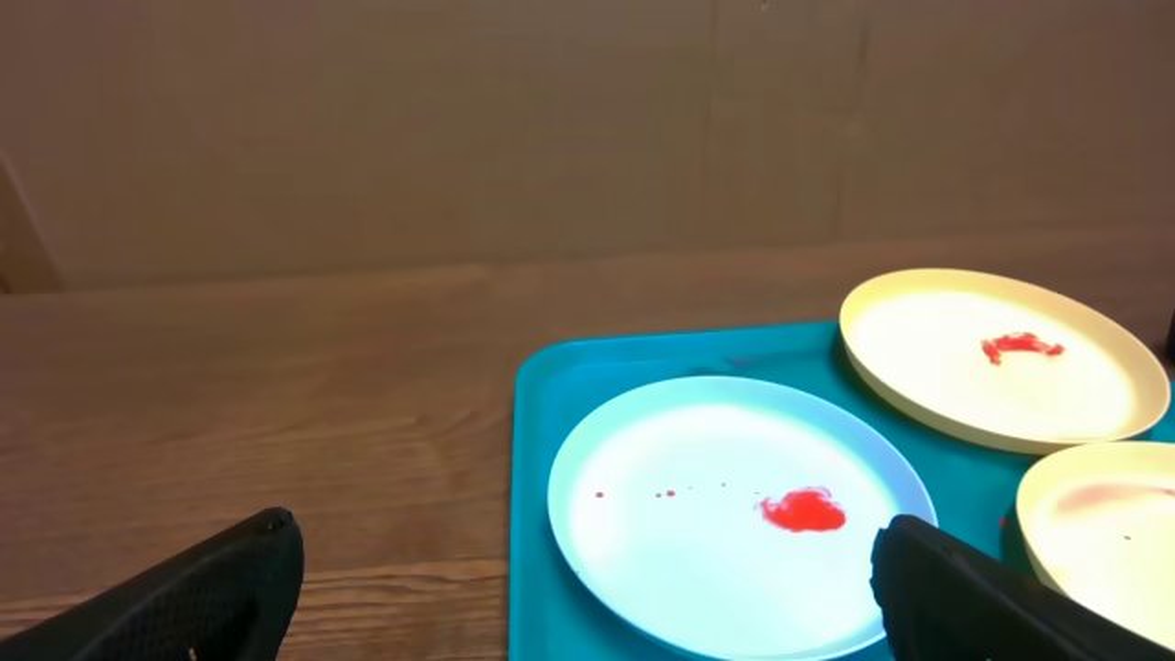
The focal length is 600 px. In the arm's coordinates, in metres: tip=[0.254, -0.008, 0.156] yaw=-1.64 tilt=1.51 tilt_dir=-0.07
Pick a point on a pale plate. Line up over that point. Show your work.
Pale plate: at (1095, 498)
Going straight down, the gripper lands: below the picture
Error right in the picture ≈ 0.256 m
Error up in the picture ≈ 0.154 m
Picture right, in the arm's axes = (cos(yaw), sin(yaw)) = (cos(-1.64), sin(-1.64)) = (-0.069, -0.998)
Picture up, in the arm's axes = (-sin(yaw), cos(yaw)) = (0.998, -0.069)
Move = error right * picture right + error up * picture up = 0.256 * (-0.069, -0.998) + 0.154 * (0.998, -0.069) = (0.136, -0.266) m
Target = tip + move = (0.254, -0.008) + (0.136, -0.266) = (0.390, -0.274) m
Length of the move = sqrt(0.136^2 + (-0.266)^2) = 0.299 m
Lined up already (within 0.02 m)? 0.299 >= 0.02, so no
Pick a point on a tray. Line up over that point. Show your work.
Tray: at (564, 630)
Going straight down, the gripper lands: below the picture
Error right in the picture ≈ -0.013 m
Error up in the picture ≈ 0.093 m
Picture right, in the arm's axes = (cos(yaw), sin(yaw)) = (cos(-1.64), sin(-1.64)) = (-0.069, -0.998)
Picture up, in the arm's axes = (-sin(yaw), cos(yaw)) = (0.998, -0.069)
Move = error right * picture right + error up * picture up = -0.013 * (-0.069, -0.998) + 0.093 * (0.998, -0.069) = (0.094, 0.007) m
Target = tip + move = (0.254, -0.008) + (0.094, 0.007) = (0.348, -0.001) m
Length of the move = sqrt(0.094^2 + 0.007^2) = 0.094 m
Lined up already (within 0.02 m)? 0.094 >= 0.02, so no
